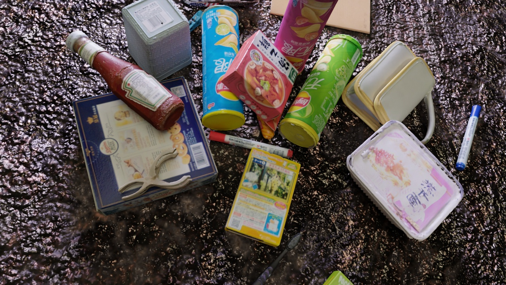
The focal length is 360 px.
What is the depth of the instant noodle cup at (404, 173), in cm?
61.3
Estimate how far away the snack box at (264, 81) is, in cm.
60.4
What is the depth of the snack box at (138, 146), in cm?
57.5
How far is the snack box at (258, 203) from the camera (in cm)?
58.2
